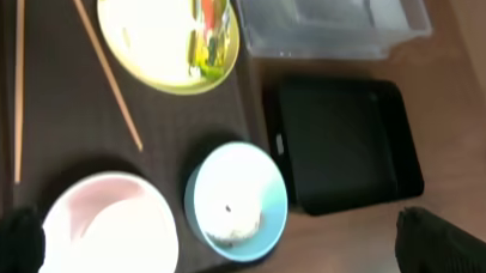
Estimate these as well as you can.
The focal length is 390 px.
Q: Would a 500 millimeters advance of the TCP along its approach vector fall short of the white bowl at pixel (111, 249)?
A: No
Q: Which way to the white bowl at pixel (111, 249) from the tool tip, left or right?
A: Left
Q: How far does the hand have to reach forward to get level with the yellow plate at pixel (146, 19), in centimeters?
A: Approximately 38.4 centimeters
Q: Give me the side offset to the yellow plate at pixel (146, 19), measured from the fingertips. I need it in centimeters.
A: 8.5 centimeters to the left
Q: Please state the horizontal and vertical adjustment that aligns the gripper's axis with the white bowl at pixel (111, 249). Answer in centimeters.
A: 9.9 centimeters to the left, 22.3 centimeters down
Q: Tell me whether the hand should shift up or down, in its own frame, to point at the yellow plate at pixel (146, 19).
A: Down
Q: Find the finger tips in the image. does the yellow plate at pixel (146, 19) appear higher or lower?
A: Higher
